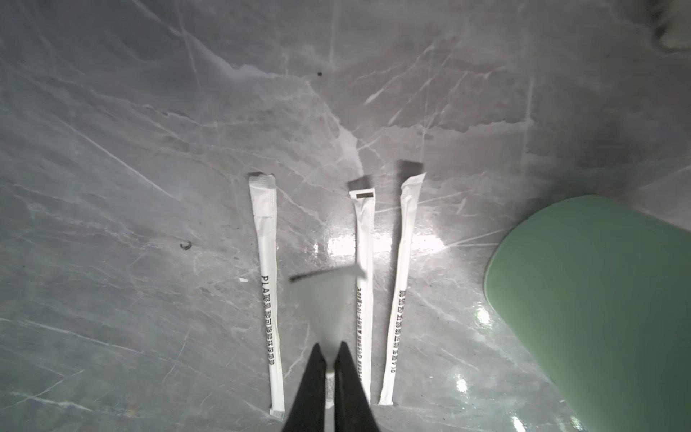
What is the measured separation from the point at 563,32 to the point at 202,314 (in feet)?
0.877

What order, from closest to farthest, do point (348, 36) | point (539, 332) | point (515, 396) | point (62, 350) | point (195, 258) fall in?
point (348, 36) < point (539, 332) < point (195, 258) < point (62, 350) < point (515, 396)

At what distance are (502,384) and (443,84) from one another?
0.270m

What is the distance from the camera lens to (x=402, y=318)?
194 mm

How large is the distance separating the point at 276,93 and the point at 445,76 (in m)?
0.086

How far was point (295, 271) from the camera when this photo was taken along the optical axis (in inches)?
6.69

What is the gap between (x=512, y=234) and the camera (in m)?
0.161

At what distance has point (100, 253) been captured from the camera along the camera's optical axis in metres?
0.157

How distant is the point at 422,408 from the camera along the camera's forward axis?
25.0 cm

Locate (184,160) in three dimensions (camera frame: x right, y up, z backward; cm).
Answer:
(-8.3, 3.0, -13.4)

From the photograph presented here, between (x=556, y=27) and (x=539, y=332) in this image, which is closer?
(x=556, y=27)

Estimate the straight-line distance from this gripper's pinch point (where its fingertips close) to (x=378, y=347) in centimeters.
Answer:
13.1

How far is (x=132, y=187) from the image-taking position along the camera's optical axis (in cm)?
14.0

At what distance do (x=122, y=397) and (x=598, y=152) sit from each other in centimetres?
41.0

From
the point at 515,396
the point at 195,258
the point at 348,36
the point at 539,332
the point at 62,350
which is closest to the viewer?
the point at 348,36

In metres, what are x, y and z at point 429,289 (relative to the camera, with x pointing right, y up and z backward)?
(0.072, -0.051, -0.183)

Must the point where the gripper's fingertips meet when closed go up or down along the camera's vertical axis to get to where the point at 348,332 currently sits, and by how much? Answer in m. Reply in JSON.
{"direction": "down", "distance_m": 0.038}

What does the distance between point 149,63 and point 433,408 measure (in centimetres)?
34.7

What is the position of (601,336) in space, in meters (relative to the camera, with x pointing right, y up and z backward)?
(0.120, -0.050, -0.108)

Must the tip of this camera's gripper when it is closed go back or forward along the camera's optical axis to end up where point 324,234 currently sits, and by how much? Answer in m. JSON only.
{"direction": "forward", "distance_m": 0.063}

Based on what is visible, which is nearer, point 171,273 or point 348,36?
point 348,36

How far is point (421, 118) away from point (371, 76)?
1.35 inches

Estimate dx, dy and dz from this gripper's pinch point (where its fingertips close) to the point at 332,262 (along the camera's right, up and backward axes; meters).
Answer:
(-0.001, 0.021, -0.073)

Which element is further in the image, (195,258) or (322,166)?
(195,258)

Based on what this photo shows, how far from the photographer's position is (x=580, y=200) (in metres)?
0.150

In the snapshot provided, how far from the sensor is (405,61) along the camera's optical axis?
0.118 meters

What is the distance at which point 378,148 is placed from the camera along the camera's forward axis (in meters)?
0.136
